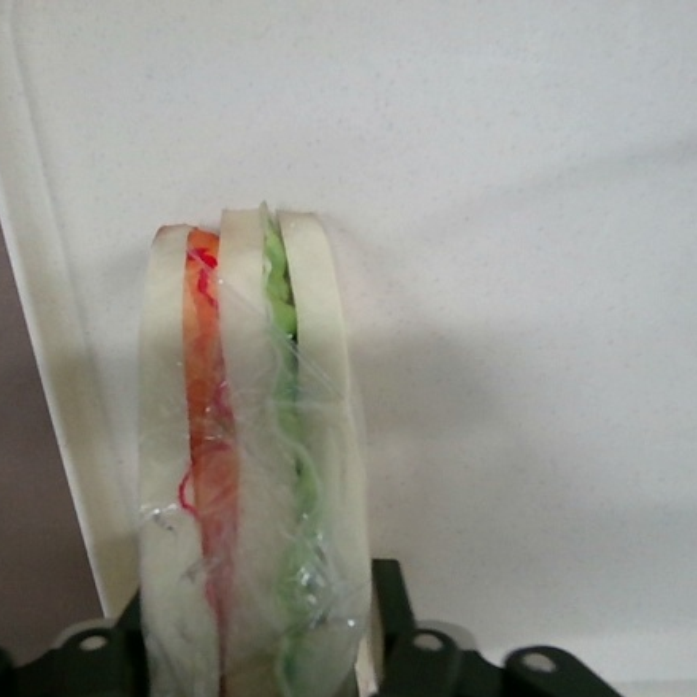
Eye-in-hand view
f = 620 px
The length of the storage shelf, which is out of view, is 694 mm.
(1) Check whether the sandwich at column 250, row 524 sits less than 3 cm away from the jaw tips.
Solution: no
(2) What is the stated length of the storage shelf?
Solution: 694 mm
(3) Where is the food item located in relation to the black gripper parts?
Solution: The food item is between the black gripper parts at the bottom of the photo.
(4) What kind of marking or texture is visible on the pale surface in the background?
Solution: The pale surface is covered with fine, faint speckles.
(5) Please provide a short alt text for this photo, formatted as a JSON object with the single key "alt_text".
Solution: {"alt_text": "A plastic-wrapped sandwich with red and green fillings between the black jaws of a gripper, above a white surface."}
